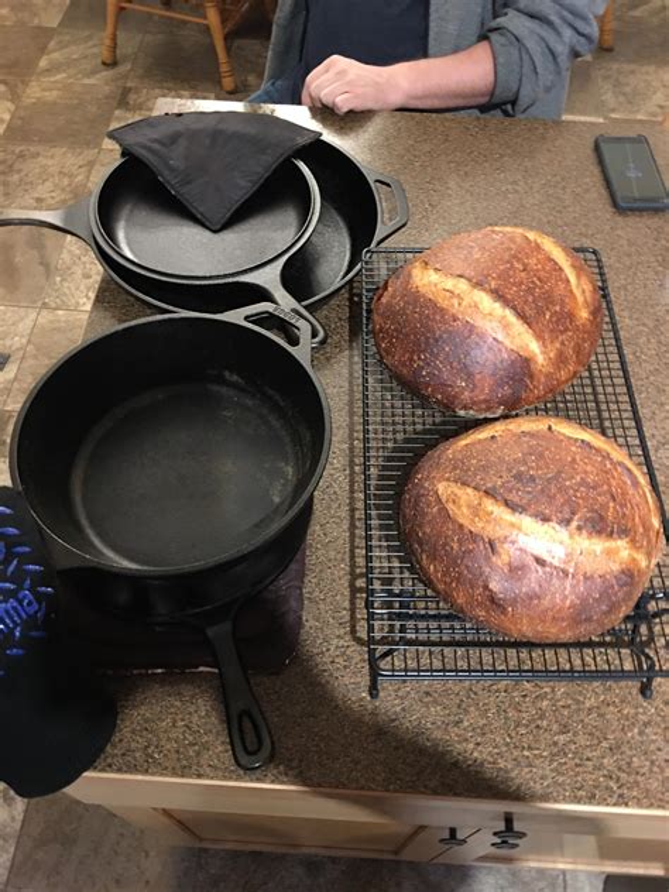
The width across the pan rim at (203, 563) works out to 251 mm.
The range from the camera to the pan rim at (203, 563) is 838 mm.
The true width of the black smartphone is 67 mm.
From the camera's viewpoint, the farther of the brown crusty loaf at (489, 319) and the black smartphone is the black smartphone.
